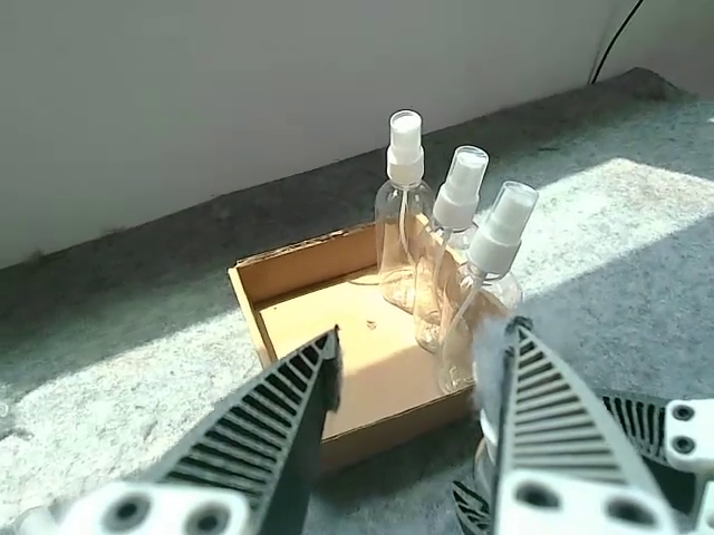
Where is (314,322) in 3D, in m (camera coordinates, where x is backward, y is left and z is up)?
(-0.345, 0.029, -0.039)

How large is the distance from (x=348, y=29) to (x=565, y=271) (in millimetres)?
291

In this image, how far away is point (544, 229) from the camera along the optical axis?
0.399 metres

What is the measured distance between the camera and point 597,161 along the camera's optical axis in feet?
1.513

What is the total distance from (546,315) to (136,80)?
358 millimetres

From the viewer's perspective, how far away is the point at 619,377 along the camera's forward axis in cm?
30.4

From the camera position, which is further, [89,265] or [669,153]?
[669,153]

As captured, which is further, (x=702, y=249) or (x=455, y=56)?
(x=455, y=56)

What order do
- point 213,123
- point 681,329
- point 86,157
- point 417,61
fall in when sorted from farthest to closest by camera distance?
1. point 417,61
2. point 213,123
3. point 86,157
4. point 681,329

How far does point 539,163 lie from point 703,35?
1.674 feet

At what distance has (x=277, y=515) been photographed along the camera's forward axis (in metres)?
0.085

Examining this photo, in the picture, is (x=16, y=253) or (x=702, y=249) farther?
(x=16, y=253)

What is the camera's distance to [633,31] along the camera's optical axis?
0.659 metres

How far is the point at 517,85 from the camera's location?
630 mm

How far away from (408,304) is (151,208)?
274 mm

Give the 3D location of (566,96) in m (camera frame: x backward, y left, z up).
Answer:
(-0.558, -0.231, 0.188)

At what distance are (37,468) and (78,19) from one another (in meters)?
0.297

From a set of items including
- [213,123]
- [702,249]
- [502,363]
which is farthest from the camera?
[213,123]

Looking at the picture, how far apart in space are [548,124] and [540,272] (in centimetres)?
22.1

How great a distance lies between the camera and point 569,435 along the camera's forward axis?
88 mm

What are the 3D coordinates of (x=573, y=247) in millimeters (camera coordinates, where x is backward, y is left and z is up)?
(-382, -164, 14)

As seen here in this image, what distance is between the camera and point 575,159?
0.465 m

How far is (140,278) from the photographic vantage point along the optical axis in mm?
381
